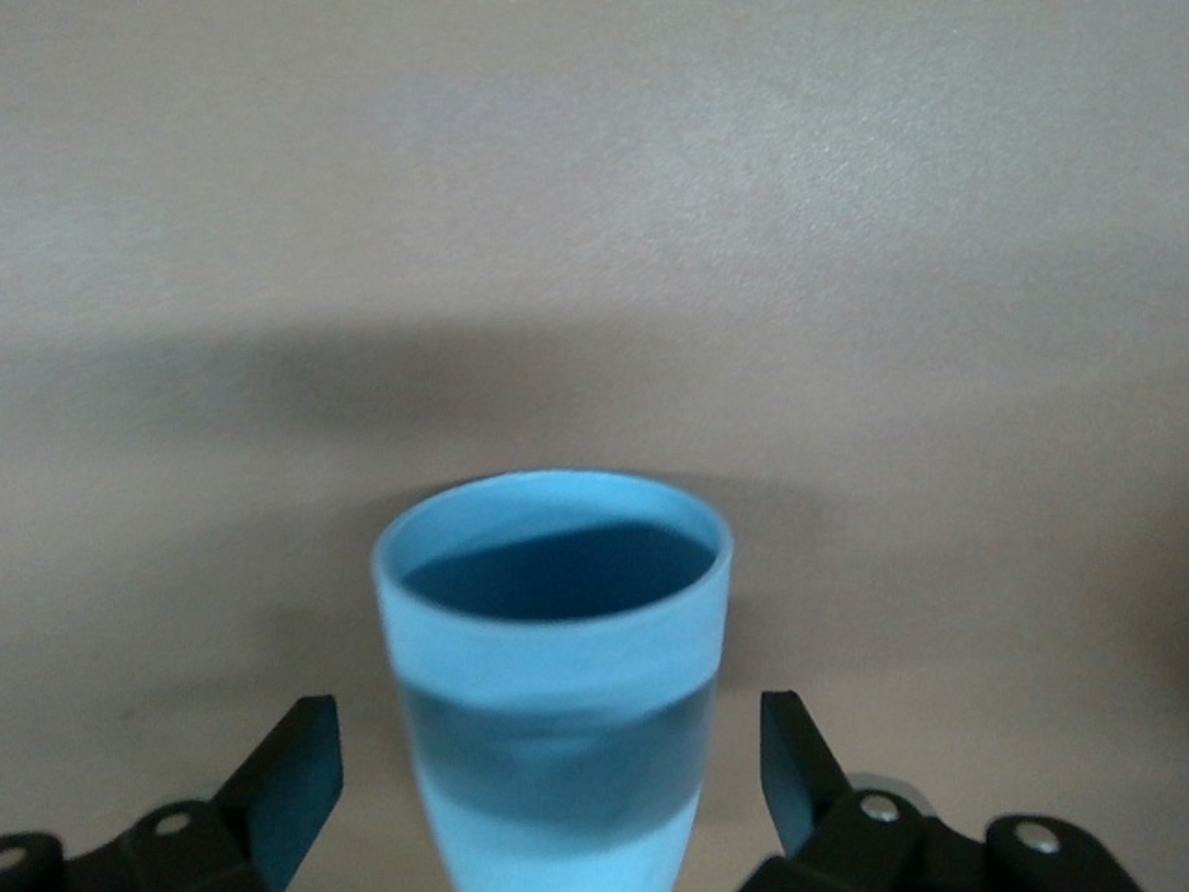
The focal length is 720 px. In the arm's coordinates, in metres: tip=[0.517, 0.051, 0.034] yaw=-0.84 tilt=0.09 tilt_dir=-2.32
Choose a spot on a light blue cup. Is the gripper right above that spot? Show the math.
Light blue cup: pixel (554, 599)
Going straight down, the gripper lands at: (551, 710)
Error right in the picture ~ 0.000 m
Error up in the picture ~ 0.008 m
Picture right, in the arm's axes = (cos(yaw), sin(yaw)) = (cos(-0.84), sin(-0.84)) = (0.667, -0.745)
Picture up, in the arm's axes = (-sin(yaw), cos(yaw)) = (0.745, 0.667)
Move = error right * picture right + error up * picture up = 0.000 * (0.667, -0.745) + 0.008 * (0.745, 0.667) = (0.006, 0.005) m
New position = tip + move = (0.517, 0.051) + (0.006, 0.005) = (0.523, 0.056) m
Length of the move = sqrt(0.006**2 + 0.005**2) = 0.008 m
Lined up (within 0.02 m)? 0.008 < 0.02, so yes
